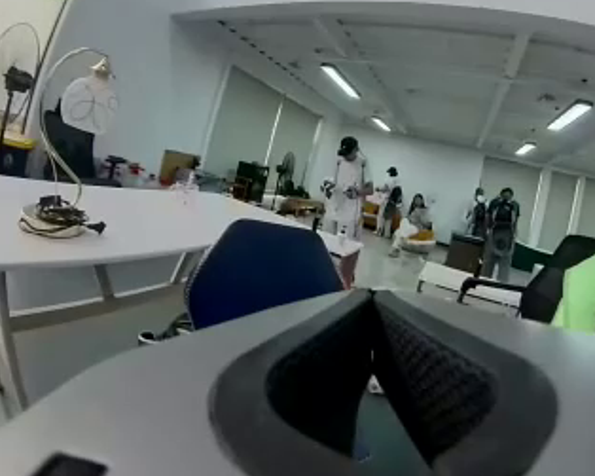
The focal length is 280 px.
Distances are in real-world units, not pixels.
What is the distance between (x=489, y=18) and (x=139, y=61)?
143.56 inches

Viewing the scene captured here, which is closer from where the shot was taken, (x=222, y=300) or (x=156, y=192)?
(x=222, y=300)

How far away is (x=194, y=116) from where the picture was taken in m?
3.80

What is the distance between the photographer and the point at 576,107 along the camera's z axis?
1844 mm

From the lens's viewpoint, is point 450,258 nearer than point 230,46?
No

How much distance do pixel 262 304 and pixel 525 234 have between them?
5.89 m

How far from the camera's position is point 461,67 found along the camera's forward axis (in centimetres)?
247.8

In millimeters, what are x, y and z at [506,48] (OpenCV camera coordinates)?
(1989, -1742, 1844)

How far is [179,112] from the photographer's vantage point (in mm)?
3595

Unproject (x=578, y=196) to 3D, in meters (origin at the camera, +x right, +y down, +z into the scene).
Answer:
(5.495, -0.444, 4.000)

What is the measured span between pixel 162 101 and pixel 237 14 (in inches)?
59.86

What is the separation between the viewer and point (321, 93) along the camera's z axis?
17.475 ft

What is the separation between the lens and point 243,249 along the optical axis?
32.41 inches

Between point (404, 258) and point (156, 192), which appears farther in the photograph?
point (404, 258)

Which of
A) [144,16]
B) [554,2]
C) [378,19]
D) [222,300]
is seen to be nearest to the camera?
[222,300]

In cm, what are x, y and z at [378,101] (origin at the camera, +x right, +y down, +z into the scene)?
(145.9, -251.9, 475.2)

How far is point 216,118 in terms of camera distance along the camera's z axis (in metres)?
4.13

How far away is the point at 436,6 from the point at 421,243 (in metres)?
4.39

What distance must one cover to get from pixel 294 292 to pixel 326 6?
228.2 cm

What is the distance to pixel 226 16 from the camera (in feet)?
8.29

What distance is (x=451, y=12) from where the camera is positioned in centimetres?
137.9

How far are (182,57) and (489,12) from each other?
141.32 inches

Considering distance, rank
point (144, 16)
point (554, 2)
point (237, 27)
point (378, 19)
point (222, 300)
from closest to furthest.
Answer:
point (222, 300), point (554, 2), point (378, 19), point (144, 16), point (237, 27)
